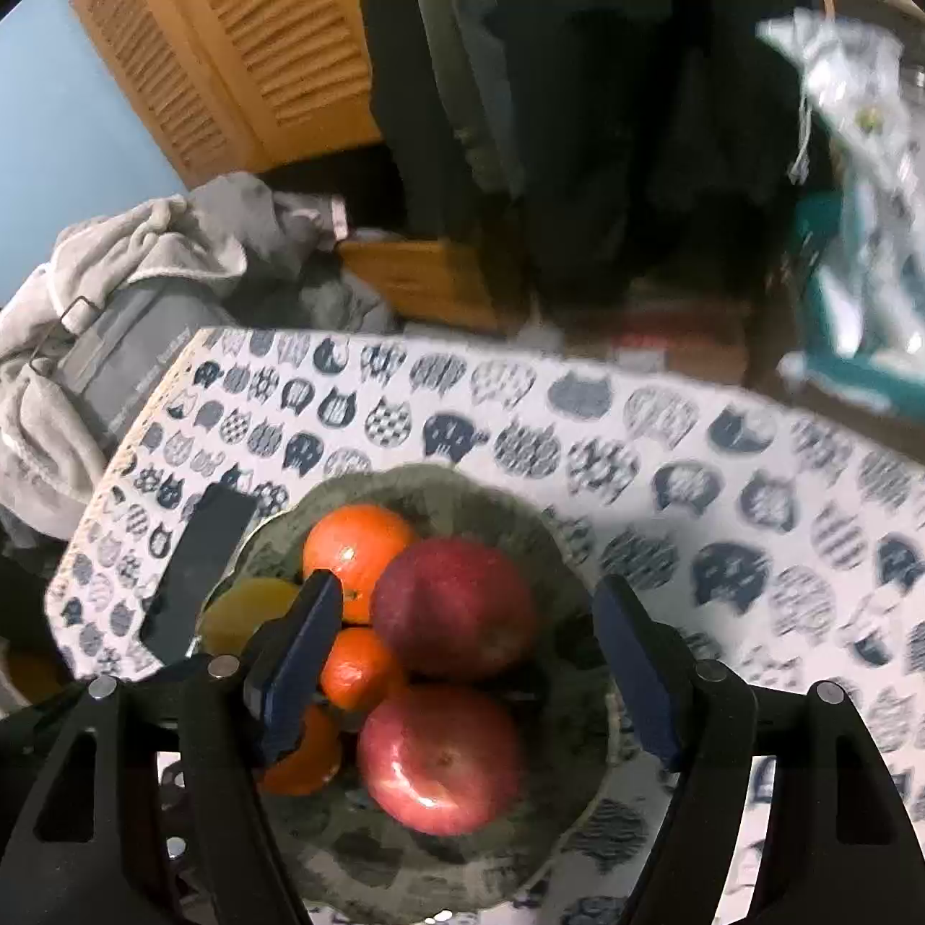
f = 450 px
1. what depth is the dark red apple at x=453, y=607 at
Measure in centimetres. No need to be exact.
I'd say 18 cm.
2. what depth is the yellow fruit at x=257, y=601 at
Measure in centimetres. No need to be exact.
I'd say 21 cm.
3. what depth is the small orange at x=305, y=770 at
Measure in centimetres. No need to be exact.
I'd say 17 cm.
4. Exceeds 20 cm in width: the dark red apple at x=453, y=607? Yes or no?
no
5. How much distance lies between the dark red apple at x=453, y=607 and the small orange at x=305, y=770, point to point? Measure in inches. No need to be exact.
They're about 5 in apart.
